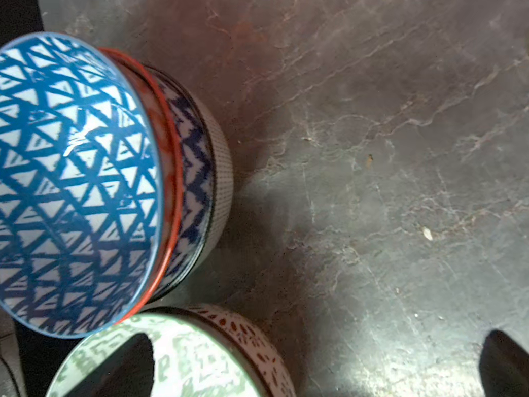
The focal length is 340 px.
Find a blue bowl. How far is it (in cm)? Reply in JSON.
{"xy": [56, 160], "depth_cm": 18.4}
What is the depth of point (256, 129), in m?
0.211
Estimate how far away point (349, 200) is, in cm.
19.1
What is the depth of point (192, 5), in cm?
23.0
